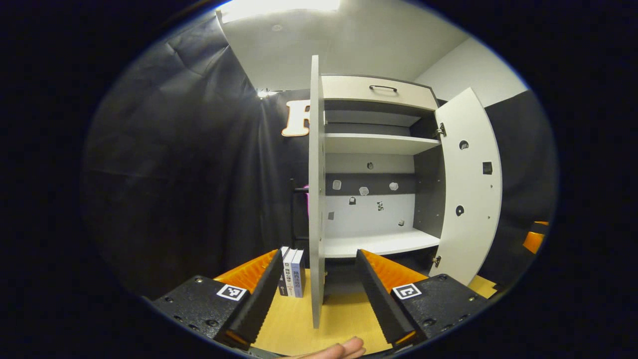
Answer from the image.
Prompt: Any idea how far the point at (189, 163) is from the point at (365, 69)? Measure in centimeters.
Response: Best guess: 273.1 centimeters.

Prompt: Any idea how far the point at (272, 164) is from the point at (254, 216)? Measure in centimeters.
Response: Best guess: 37.7 centimeters.

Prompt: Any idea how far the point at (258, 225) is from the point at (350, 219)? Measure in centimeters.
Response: Best guess: 54.5 centimeters.

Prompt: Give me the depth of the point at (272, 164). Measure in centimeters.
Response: The camera is 96.0 centimeters from the point at (272, 164).

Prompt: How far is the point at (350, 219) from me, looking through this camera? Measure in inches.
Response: Around 31.1 inches.

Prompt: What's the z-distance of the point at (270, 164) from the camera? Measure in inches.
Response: It's about 37.8 inches away.

